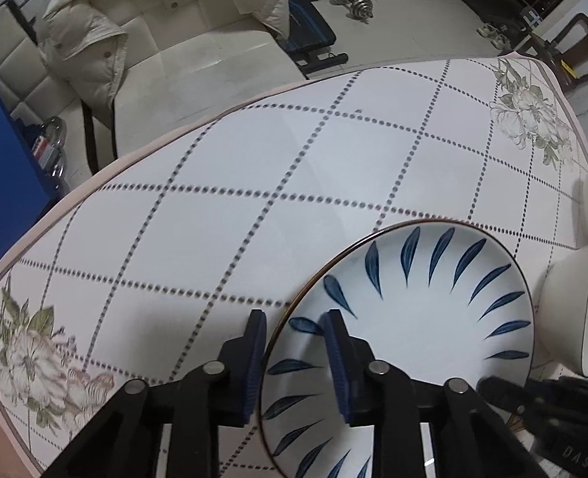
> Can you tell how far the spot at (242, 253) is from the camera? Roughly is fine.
Its depth is about 133 mm.
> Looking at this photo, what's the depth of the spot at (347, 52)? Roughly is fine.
Depth: 941 mm.
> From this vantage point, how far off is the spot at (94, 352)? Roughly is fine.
Approximately 119 mm.
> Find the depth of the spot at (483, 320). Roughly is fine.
Maybe 136 mm.
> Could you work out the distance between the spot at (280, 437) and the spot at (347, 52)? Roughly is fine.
Somewhere around 1261 mm.
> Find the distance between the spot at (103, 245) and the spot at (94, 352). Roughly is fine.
Close to 68 mm.
